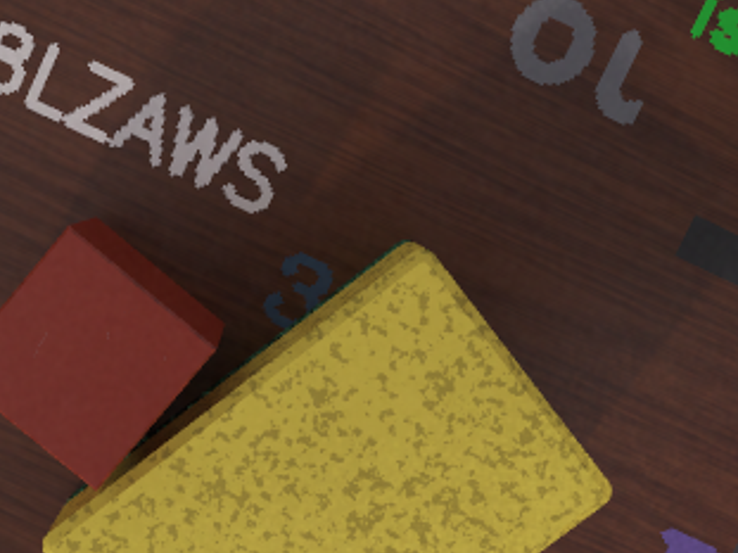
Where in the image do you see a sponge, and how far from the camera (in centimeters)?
(323,506), 21.1 centimeters

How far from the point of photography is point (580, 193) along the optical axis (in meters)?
0.24

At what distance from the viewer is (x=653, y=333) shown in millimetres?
243

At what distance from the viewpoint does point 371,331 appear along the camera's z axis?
0.21 m

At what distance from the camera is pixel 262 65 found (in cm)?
23.2

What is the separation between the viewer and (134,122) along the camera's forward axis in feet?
0.76

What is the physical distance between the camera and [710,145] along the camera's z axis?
0.787 ft

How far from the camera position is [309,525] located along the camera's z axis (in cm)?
21.1

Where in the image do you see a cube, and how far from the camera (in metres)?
(88, 350), 0.201 metres
